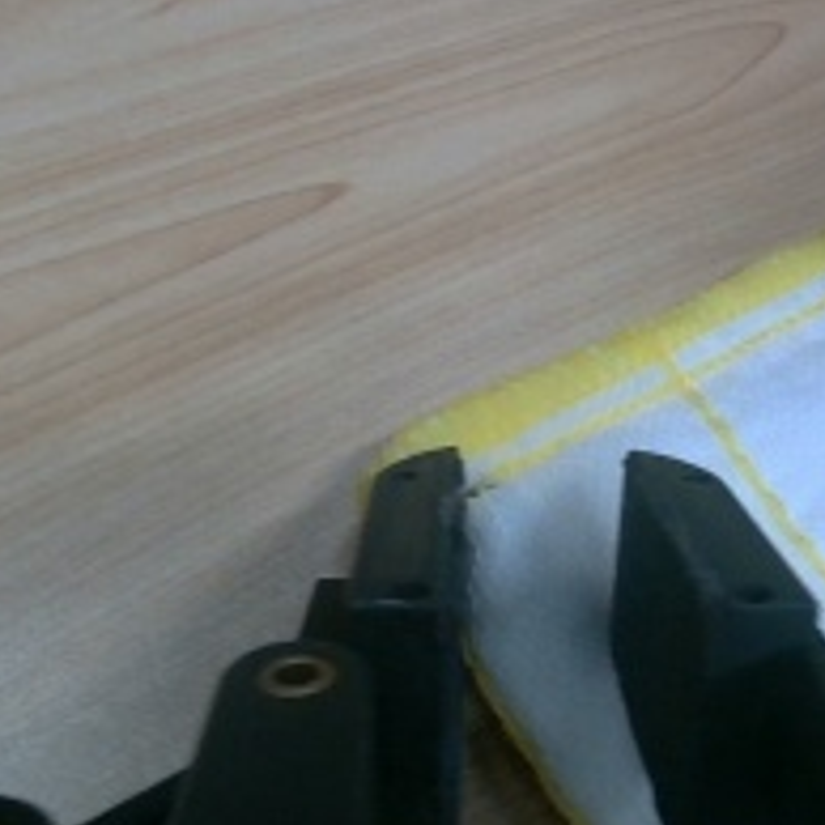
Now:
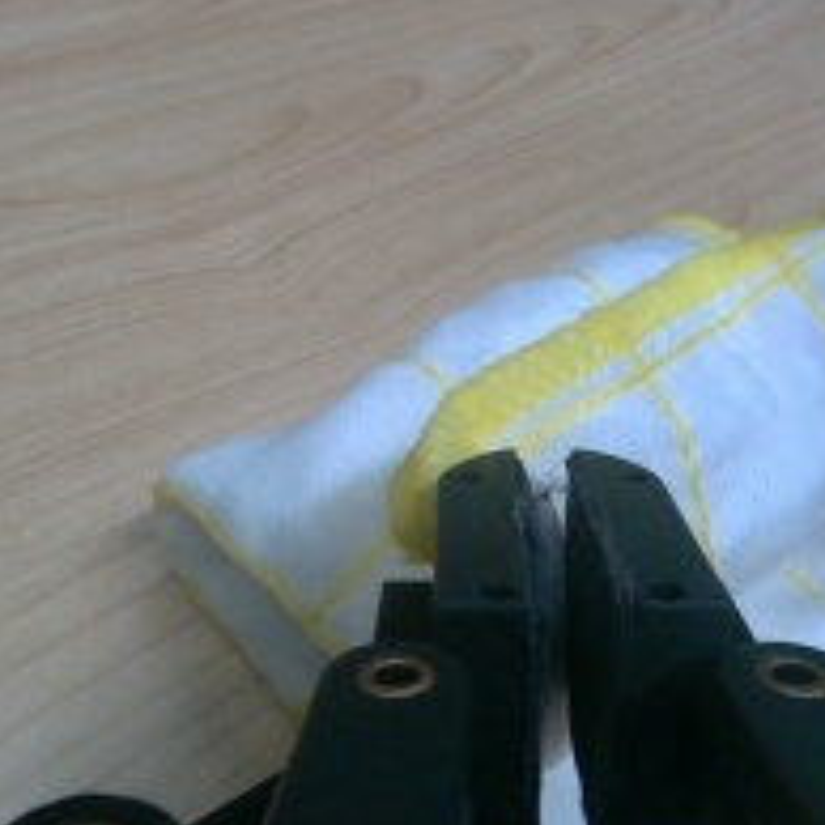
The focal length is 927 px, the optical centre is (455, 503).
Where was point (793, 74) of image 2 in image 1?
out of view
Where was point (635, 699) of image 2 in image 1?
on the gripper
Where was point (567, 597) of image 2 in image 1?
on the gripper
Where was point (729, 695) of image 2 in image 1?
on the gripper
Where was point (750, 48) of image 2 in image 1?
out of view
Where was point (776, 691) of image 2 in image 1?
on the gripper
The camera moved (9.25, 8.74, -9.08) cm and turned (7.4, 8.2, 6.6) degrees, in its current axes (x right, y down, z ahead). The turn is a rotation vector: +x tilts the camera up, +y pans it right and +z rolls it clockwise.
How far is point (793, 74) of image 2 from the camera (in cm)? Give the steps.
Same point in image 1: out of view, so can't triangulate
Depth ~ 33.4 cm
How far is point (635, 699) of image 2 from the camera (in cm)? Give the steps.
Same point in image 1: it moves with the camera, so can't triangulate
Depth ~ 7.4 cm
